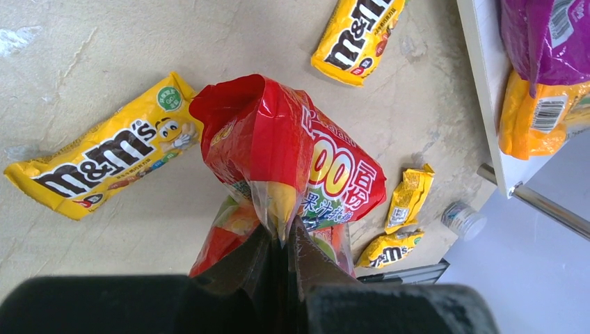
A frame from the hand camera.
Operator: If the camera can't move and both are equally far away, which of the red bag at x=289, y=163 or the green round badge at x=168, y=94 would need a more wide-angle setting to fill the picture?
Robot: the red bag
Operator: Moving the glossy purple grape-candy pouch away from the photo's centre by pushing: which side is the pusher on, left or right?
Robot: left
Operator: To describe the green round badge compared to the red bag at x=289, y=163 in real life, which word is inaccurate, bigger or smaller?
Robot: bigger
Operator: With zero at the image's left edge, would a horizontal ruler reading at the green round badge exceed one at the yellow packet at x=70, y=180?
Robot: yes
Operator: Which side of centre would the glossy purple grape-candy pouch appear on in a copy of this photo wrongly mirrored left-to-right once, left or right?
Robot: left
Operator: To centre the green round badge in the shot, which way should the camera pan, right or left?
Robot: left
